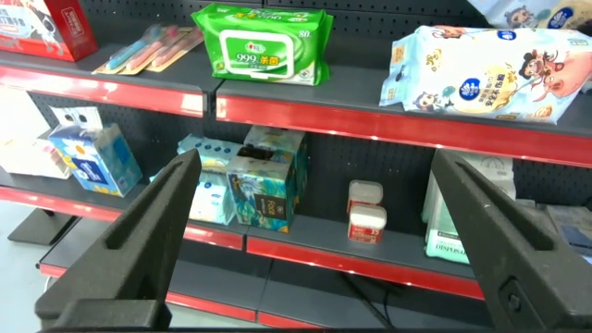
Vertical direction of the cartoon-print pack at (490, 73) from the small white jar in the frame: up
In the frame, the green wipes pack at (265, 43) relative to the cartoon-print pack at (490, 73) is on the left.
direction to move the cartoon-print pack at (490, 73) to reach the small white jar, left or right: left
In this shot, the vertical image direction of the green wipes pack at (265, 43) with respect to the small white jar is up.
